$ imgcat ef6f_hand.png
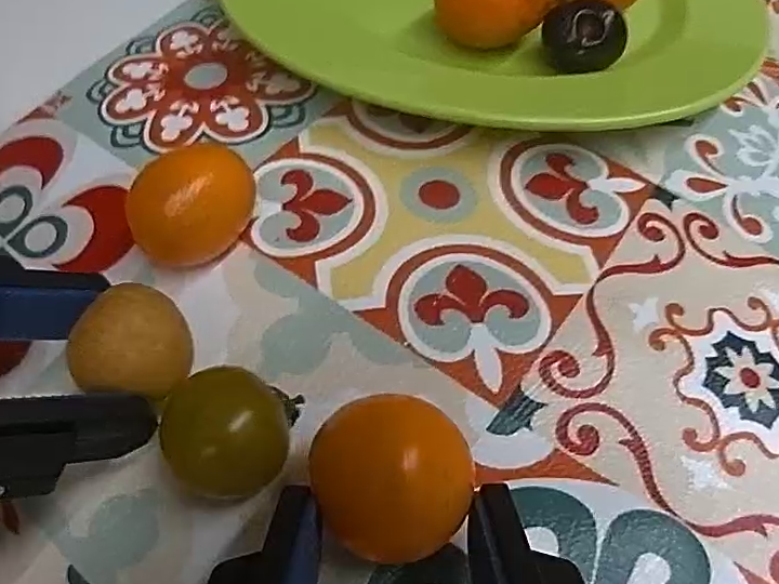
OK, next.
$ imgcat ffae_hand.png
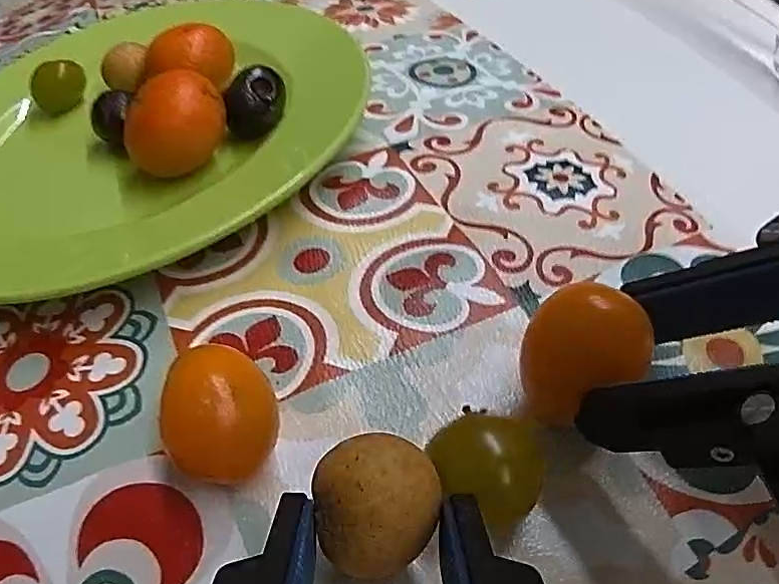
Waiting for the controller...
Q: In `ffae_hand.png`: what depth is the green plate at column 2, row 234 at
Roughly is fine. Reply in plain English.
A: The camera's distance to the green plate at column 2, row 234 comes out to 20 cm.
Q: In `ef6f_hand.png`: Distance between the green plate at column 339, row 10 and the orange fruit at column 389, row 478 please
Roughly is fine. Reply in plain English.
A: A string stretched from the green plate at column 339, row 10 to the orange fruit at column 389, row 478 would measure 19 cm.
